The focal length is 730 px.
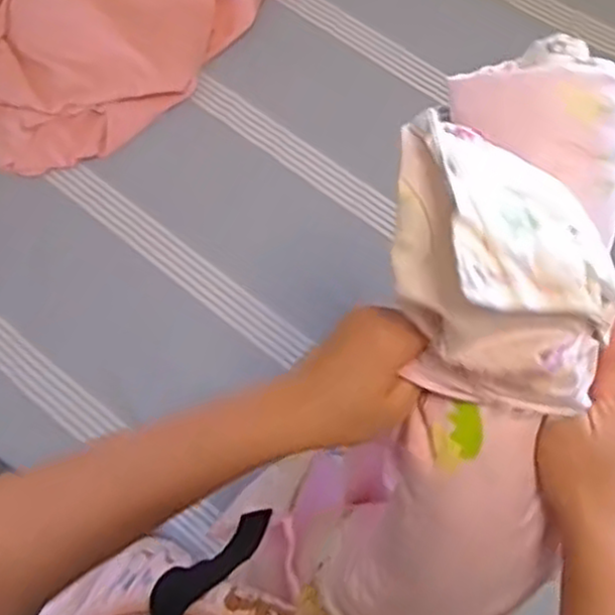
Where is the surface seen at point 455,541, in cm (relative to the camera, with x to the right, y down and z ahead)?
(8.3, 12.8, 44.0)

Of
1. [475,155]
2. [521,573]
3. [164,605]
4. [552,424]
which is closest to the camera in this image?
[475,155]

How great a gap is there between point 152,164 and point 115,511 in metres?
0.783

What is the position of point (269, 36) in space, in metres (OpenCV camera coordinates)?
(-0.063, -0.444, 1.136)

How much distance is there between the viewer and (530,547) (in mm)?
449

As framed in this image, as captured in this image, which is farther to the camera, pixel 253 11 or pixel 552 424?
pixel 253 11

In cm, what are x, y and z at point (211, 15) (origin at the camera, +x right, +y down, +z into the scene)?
(-15.7, -47.3, 112.0)

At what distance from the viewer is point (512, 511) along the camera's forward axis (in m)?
0.431

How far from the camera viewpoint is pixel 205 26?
1121 millimetres

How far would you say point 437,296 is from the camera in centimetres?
36.6

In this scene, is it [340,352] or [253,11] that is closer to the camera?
[340,352]

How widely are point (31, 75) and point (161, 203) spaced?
0.940 feet

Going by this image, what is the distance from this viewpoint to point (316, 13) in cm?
115.7

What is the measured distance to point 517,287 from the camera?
33.0 cm

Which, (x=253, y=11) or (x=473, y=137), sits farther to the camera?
(x=253, y=11)

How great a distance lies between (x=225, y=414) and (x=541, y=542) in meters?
0.199

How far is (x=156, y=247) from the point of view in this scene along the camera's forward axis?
114.2cm

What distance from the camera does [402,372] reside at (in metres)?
0.410

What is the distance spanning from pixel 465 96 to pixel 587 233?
10.1cm

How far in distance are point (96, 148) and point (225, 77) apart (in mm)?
237

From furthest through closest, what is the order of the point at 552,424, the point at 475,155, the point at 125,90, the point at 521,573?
1. the point at 125,90
2. the point at 521,573
3. the point at 552,424
4. the point at 475,155

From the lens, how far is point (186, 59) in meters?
1.113

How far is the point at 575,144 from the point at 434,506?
0.700 feet
